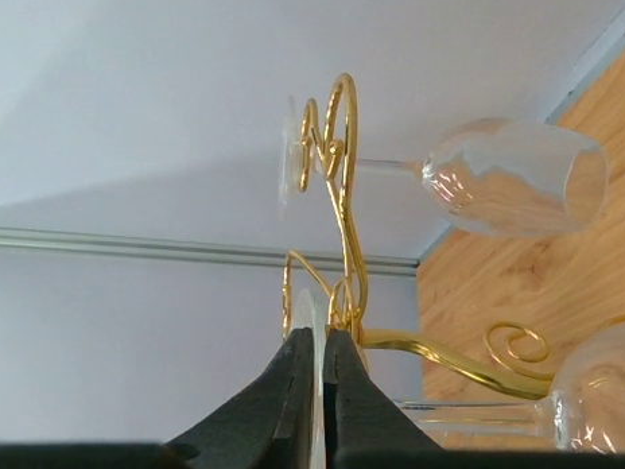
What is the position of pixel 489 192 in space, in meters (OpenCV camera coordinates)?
(0.097, -0.023, 0.313)

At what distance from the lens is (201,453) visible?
70 millimetres

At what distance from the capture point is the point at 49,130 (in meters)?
0.798

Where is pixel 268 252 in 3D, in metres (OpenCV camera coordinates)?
(-0.084, 0.037, 1.142)

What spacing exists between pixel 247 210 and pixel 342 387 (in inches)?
35.91

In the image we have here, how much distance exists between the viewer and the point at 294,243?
111.2 cm

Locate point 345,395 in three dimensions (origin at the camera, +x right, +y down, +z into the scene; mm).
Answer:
(5, 26, 94)

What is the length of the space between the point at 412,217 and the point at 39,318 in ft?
2.238

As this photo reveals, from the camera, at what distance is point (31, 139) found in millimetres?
823

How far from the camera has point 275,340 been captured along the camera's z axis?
3.603ft

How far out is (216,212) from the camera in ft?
3.295

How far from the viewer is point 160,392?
102.8cm

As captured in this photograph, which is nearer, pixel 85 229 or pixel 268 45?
pixel 268 45

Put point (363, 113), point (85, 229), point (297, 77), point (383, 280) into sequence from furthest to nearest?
point (383, 280) > point (85, 229) > point (363, 113) > point (297, 77)

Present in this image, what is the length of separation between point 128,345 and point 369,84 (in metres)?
0.659

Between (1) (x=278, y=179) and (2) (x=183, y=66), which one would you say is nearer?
(2) (x=183, y=66)

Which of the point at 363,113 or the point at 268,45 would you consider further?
the point at 363,113

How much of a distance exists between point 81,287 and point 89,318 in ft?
0.202

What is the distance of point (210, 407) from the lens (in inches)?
40.61

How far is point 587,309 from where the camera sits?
58.7cm

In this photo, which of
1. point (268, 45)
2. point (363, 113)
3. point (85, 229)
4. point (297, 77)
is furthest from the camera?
point (85, 229)

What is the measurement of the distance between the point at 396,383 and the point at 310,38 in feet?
2.294

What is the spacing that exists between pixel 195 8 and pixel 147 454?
2.035 feet
